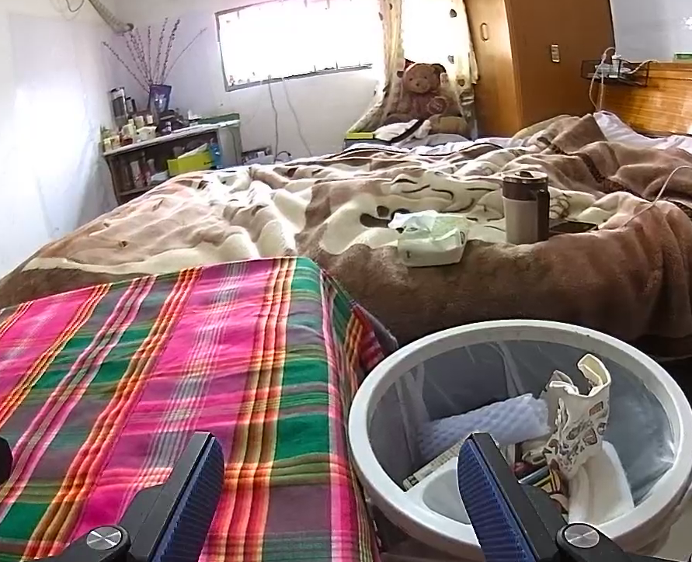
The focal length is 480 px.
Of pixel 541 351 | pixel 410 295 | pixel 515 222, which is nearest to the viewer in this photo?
pixel 541 351

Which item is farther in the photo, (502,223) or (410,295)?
(502,223)

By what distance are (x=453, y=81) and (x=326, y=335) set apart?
2541 millimetres

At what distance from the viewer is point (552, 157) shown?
4.115 ft

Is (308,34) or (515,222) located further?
(308,34)

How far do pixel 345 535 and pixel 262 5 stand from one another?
9.690 ft

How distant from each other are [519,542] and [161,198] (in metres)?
1.494

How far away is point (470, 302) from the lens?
68.2 cm

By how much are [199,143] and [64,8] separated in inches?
45.37

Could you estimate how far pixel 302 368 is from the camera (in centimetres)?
37.9

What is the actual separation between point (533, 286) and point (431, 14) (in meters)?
2.359

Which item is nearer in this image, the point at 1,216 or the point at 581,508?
the point at 581,508

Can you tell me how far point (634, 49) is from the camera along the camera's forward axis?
1.666 meters

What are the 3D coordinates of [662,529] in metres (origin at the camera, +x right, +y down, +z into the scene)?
(0.171, 0.127, 0.188)

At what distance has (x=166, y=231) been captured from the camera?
3.495ft

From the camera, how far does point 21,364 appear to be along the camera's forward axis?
0.444 meters

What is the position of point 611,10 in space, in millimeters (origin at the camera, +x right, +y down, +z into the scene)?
(1252, -1317, 1755)

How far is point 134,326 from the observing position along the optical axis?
0.501 m

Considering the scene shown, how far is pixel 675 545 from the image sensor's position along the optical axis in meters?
0.598

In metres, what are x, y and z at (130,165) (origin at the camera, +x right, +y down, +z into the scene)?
(-1.220, -0.682, 2.502)

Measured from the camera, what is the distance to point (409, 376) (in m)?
0.375

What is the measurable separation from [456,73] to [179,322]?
8.367 ft

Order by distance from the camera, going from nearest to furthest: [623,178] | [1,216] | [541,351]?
[541,351] → [623,178] → [1,216]
